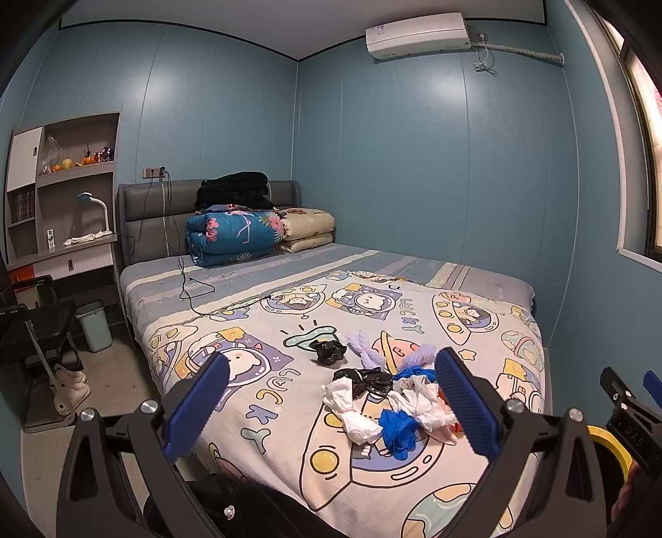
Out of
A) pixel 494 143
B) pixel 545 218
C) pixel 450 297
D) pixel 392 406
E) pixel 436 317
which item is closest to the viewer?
pixel 392 406

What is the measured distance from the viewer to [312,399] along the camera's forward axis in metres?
0.458

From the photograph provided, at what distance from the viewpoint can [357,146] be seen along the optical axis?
2.028 meters

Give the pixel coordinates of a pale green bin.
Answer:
(95, 325)

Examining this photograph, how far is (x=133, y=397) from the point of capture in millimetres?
878

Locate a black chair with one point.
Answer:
(41, 331)

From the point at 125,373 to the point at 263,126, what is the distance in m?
2.425

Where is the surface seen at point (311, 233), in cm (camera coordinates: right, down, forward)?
(-16.2, -39.5, 206.5)

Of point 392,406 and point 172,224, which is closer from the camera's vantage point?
point 392,406

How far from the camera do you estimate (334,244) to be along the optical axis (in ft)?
7.489

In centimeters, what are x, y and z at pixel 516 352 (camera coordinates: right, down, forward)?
(50.2, 19.3, 53.9)

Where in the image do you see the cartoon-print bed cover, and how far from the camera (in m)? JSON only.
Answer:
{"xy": [289, 331], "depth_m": 0.734}

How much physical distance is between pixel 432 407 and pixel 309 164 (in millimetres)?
2523

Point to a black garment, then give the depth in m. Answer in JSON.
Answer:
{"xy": [232, 188], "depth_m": 1.577}

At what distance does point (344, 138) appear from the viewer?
2.086 metres

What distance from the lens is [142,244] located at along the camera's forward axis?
1.453 m

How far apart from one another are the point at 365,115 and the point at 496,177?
1.227 metres

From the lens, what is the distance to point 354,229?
226.0cm

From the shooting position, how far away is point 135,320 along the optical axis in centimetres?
88.9

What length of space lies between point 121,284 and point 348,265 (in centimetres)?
150.0

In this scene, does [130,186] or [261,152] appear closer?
[130,186]

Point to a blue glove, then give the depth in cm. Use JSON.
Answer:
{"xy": [396, 428], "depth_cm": 33.8}

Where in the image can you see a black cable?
(194, 289)
